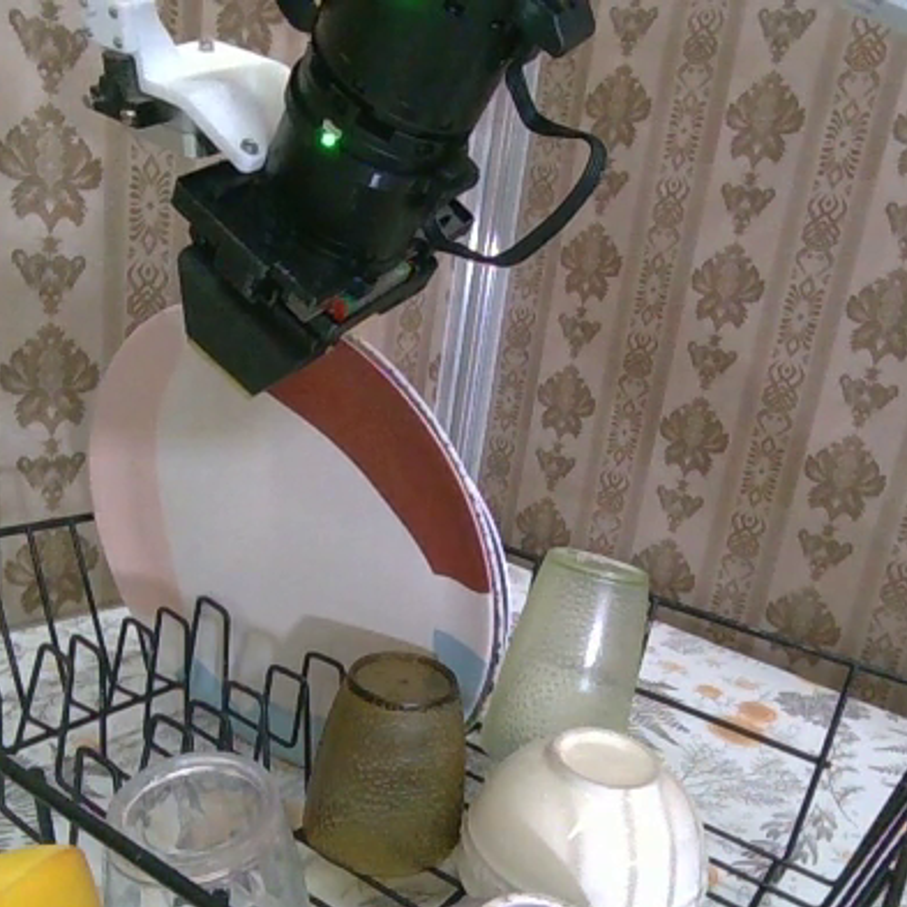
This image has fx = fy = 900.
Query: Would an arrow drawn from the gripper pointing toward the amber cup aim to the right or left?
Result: left
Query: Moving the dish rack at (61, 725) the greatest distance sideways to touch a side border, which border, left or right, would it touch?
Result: right
